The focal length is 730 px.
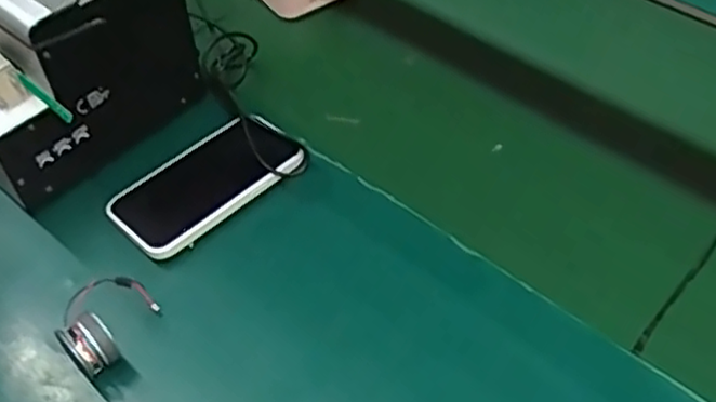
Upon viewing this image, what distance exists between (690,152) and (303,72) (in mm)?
391

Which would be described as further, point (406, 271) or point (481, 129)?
point (481, 129)

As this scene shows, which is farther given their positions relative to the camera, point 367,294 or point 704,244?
point 704,244

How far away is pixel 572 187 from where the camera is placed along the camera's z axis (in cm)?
61.6

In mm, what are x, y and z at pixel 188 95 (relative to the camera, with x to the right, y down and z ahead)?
(-145, -90, 626)

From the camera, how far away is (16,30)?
48.2cm

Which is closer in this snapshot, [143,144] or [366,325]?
[366,325]

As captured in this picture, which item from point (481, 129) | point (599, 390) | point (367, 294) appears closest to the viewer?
point (599, 390)

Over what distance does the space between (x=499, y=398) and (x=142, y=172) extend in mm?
328

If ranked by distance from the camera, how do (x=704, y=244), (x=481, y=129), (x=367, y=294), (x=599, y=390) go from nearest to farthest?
(x=599, y=390)
(x=367, y=294)
(x=704, y=244)
(x=481, y=129)

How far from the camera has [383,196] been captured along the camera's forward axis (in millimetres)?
577

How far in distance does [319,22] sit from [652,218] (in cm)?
39.5

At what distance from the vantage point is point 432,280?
0.510m

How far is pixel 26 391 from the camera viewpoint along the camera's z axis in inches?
18.64

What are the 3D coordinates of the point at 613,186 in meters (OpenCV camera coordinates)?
(0.215, -0.012, 0.614)

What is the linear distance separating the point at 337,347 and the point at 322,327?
1.9 cm

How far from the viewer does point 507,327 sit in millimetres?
476

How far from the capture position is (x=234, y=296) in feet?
1.696

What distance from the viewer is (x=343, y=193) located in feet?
1.870

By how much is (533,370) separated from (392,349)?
91mm

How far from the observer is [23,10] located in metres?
0.491

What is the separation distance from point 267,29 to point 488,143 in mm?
274

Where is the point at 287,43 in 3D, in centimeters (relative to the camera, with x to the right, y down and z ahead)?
(-7.5, -16.6, 76.8)
